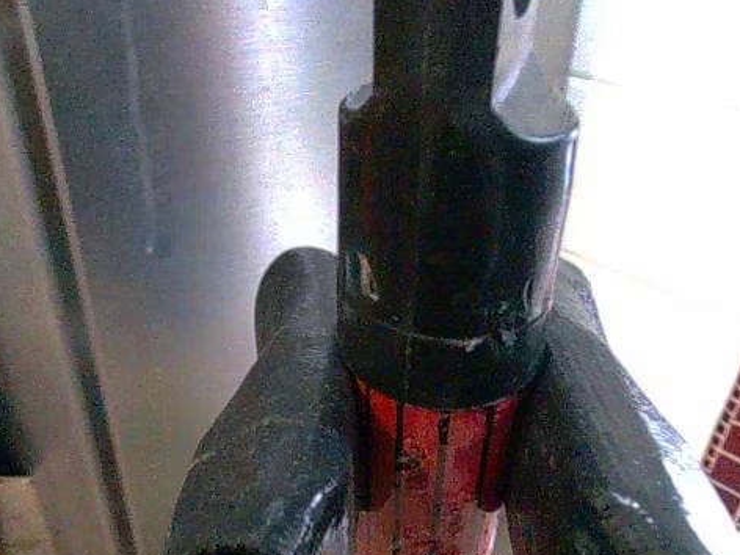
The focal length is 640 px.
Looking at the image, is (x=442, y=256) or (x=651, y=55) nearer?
(x=442, y=256)

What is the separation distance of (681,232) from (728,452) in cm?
28.4

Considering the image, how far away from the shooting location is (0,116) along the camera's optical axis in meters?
0.381

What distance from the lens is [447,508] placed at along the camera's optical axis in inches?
3.08

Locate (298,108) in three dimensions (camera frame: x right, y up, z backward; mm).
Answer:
(-53, 124, -474)

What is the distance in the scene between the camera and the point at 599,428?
6.1cm

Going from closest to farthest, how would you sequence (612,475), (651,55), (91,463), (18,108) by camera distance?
1. (612,475)
2. (18,108)
3. (91,463)
4. (651,55)

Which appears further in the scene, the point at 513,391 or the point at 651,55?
the point at 651,55

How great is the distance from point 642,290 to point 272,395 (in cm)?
84.4

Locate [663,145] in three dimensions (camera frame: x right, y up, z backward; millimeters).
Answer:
(351, 158, -759)

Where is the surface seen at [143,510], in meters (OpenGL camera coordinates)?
(-0.185, -0.190, -0.521)

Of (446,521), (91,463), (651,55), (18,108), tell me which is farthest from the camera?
(651,55)

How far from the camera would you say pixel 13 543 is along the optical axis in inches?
29.88

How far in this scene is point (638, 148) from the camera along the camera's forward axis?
78.2 centimetres

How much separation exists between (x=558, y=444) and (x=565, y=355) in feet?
0.035

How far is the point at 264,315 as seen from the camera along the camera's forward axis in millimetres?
91

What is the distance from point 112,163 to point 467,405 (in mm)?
378

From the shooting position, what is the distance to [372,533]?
0.286 ft

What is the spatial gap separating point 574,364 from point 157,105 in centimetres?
38.5

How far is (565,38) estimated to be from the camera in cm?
81.1

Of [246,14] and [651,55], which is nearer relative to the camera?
[246,14]

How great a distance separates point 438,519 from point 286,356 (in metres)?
0.029

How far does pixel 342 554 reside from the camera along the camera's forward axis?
2.49 inches
